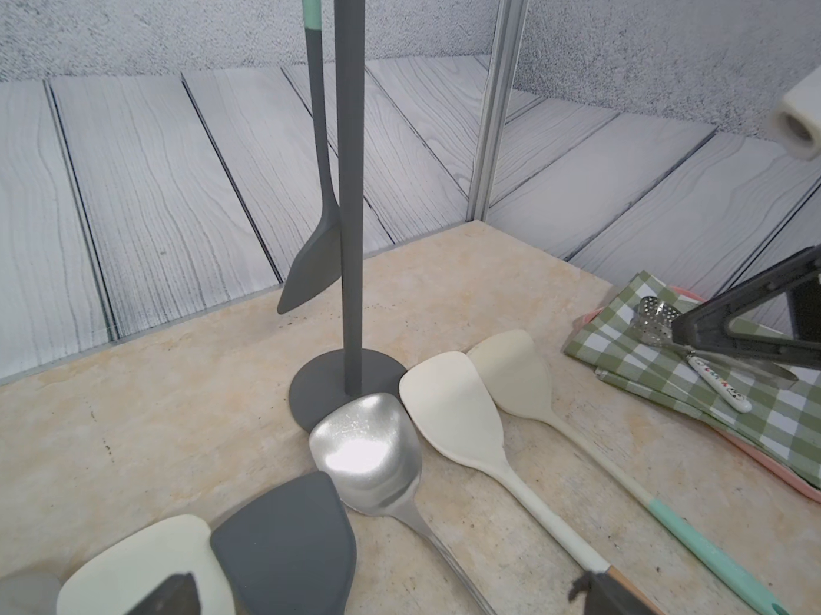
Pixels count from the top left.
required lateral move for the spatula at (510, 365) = right
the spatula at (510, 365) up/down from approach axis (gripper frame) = down by 4.6 inches
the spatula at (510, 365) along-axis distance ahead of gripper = 13.1 inches
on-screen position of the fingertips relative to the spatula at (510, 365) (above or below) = below
